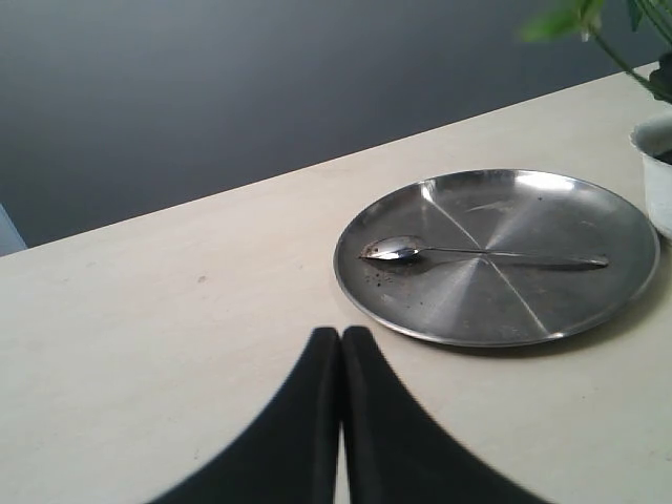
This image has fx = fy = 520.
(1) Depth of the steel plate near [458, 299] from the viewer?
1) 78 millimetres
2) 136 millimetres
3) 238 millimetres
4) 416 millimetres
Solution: 4
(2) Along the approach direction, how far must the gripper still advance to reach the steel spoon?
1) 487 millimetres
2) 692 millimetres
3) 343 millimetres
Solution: 3
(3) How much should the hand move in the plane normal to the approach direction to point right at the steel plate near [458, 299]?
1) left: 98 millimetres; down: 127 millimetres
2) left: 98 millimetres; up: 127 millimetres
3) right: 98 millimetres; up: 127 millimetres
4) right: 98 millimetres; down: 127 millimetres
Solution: 4
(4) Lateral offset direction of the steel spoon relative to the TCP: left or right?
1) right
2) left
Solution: 1
